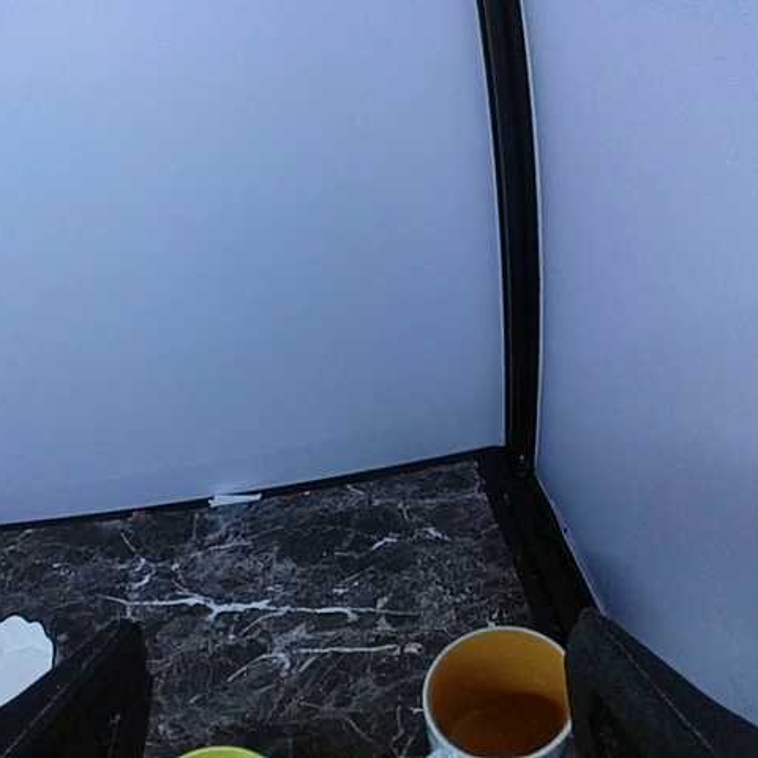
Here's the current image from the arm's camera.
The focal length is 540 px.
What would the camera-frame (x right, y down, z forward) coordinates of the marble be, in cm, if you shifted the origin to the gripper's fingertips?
(-5.4, 15.9, 36.0)
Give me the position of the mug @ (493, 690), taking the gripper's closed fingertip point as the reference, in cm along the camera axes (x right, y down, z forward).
(9.3, 16.1, 22.9)
